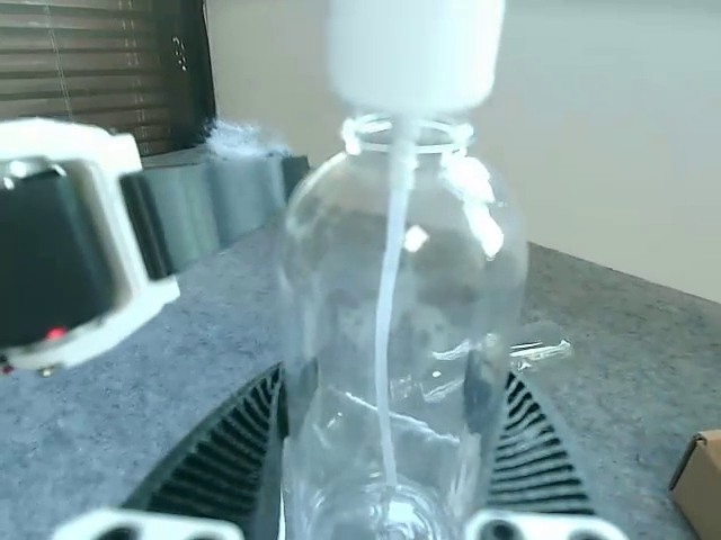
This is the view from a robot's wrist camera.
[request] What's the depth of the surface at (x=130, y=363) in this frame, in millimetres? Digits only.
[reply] 331
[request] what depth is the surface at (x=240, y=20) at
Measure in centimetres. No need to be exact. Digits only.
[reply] 66
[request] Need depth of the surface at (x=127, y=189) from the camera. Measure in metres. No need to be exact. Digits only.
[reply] 0.11
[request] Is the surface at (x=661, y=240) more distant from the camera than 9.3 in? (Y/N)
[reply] Y.
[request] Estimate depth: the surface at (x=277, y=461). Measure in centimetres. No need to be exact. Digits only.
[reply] 10
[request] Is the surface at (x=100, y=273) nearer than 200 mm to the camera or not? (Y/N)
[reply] Y.
